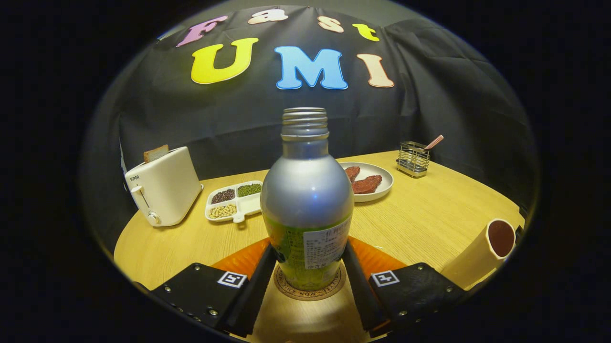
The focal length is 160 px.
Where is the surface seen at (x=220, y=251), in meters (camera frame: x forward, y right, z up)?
(0.171, -0.128, -0.121)

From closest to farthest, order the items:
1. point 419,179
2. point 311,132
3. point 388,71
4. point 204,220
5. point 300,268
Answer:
1. point 311,132
2. point 300,268
3. point 204,220
4. point 419,179
5. point 388,71

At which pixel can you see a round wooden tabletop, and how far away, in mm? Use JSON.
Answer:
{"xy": [420, 219], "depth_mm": 210}

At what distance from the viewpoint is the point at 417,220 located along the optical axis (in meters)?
0.210

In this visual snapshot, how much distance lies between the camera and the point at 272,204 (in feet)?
0.282

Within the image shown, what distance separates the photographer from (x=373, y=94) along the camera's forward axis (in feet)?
2.147

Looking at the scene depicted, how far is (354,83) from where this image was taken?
60.3cm

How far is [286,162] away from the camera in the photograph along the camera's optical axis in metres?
0.090

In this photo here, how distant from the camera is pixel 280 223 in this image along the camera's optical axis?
8.6 cm

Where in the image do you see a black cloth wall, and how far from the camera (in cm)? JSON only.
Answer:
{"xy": [429, 109], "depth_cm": 62.8}

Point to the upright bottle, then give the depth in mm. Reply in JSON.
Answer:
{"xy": [307, 199], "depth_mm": 81}

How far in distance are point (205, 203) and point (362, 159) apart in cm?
50.9

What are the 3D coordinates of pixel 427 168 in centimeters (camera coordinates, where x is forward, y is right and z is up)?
(41.1, 39.0, 3.4)

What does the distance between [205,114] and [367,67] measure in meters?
0.819

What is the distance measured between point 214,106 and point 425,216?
695 mm

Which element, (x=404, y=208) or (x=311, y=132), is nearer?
(x=311, y=132)

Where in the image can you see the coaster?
[309, 295]

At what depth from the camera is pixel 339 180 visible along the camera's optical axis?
0.090 metres

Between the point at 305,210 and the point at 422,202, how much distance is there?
11.37 inches

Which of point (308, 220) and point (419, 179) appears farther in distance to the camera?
point (419, 179)

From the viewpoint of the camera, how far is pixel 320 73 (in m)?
0.534
